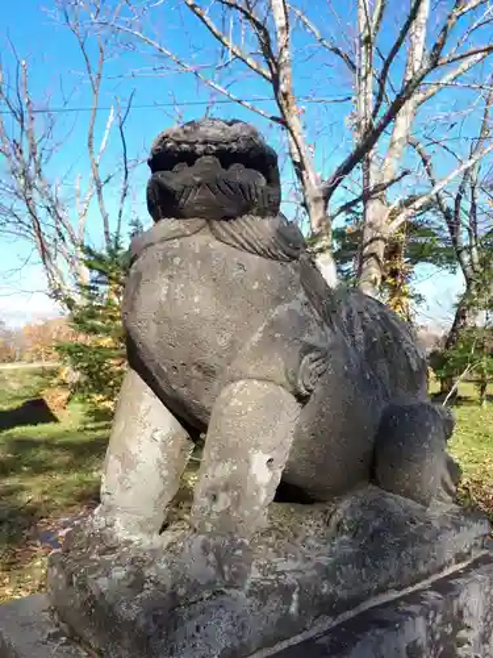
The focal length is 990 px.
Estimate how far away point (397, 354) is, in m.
2.214
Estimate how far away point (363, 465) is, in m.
2.073
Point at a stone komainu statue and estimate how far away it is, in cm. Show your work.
Pixel: (254, 357)
Endpoints: (159, 136), (321, 499)
Size in pixels = sqrt((321 - 159)^2 + (499 - 136)^2) = 398 px
True size: about 75.0 cm
Depth = focal length * true size / size in pixels = 990 * 75.0 / 398 = 186.6 cm
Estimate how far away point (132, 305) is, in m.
1.894
